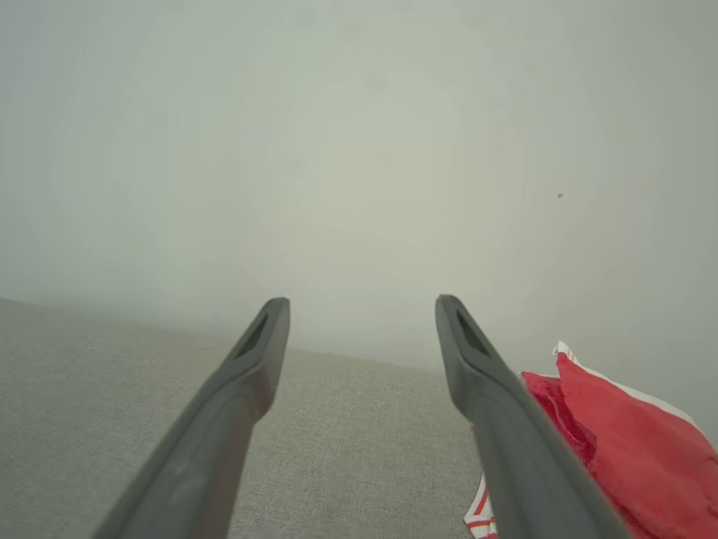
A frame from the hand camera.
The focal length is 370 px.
Is the garment at pixel <636, 442> more in the foreground than pixel <491, 183>? Reply YES or NO. YES
How far is pixel <385, 58> from me, looking through this camera, in mm? Around 487 millimeters
So how far away from us is pixel <333, 126> in this picture, in mm? Around 522 millimeters
How much distance separates the camera from pixel <685, 311>, in mm? Around 500 millimeters
Could you estimate how far pixel <104, 83> is from the camera, in mm? Around 562 millimeters
Tell me the distance from the camera to pixel <264, 31>. Give it in mm. Around 503 millimeters
What's the depth to pixel <409, 143>, in mm? Around 510 millimeters
